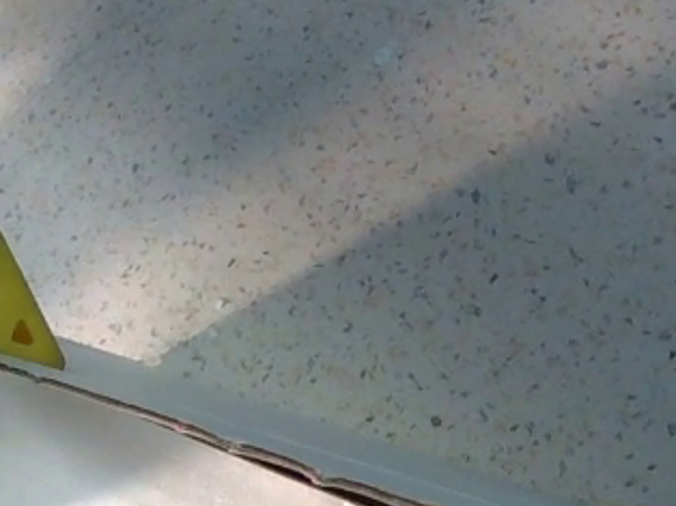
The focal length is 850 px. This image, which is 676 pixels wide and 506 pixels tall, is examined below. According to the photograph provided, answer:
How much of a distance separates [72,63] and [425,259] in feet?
0.712

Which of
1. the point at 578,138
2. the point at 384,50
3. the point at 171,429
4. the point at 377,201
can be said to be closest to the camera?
the point at 171,429

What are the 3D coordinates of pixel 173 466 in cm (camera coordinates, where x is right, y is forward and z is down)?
(-2.6, 13.3, 3.4)

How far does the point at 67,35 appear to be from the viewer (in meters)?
0.413

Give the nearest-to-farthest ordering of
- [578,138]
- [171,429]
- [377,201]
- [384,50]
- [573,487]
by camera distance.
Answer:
[171,429] → [573,487] → [578,138] → [377,201] → [384,50]

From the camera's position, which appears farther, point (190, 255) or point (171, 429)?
point (190, 255)

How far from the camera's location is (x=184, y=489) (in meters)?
0.130

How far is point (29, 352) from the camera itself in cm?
18.3

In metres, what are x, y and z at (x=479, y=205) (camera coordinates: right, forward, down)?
(0.046, 0.275, -0.015)

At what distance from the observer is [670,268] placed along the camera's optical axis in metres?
0.237

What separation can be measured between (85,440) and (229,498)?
0.032 meters

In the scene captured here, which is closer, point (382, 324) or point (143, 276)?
point (382, 324)

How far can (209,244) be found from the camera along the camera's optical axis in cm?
32.7

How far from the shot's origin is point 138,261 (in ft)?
1.123

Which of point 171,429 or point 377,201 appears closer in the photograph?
point 171,429

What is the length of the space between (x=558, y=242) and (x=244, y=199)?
12.5 centimetres

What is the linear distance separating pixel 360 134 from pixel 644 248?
0.112 meters

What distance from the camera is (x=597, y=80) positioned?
0.268m

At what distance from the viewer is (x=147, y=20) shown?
38.8 cm

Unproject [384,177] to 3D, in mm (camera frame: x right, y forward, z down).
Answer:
(17, 297, -26)

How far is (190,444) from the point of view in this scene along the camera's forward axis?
133 millimetres

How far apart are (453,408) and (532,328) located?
0.113 feet
